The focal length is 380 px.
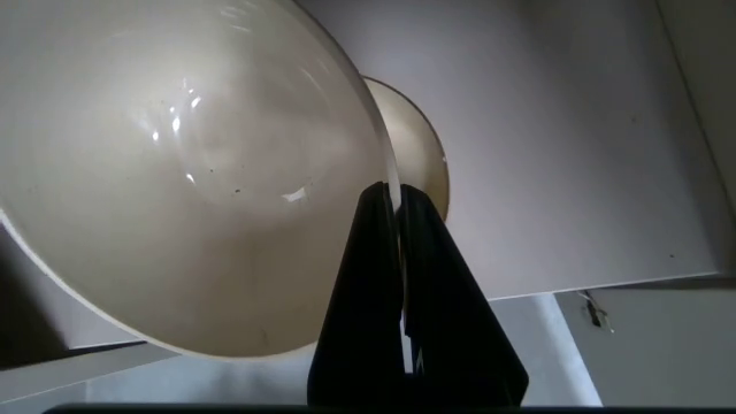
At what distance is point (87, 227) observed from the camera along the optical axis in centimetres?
17.4

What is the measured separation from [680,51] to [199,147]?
25.0cm

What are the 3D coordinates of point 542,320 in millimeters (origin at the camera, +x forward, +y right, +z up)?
(557, 263, -170)

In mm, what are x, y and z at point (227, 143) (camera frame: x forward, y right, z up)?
(189, -70, 32)

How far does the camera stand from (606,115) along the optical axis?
198 millimetres

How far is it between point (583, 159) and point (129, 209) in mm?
234

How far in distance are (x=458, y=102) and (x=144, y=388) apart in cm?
74.8

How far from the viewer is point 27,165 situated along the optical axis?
161mm

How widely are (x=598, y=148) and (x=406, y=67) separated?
0.365 ft

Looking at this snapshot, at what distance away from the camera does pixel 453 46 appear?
0.643ft

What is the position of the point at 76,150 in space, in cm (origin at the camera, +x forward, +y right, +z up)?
(17.2, -13.3, 2.6)

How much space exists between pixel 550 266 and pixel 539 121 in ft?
0.257

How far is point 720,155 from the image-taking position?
0.189 metres

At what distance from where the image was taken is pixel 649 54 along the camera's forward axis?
7.67 inches

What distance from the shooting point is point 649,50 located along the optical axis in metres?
0.195

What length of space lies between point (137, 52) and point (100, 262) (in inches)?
3.83

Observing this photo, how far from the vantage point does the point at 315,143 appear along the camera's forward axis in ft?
0.579

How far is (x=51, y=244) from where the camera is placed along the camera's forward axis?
16.4 centimetres
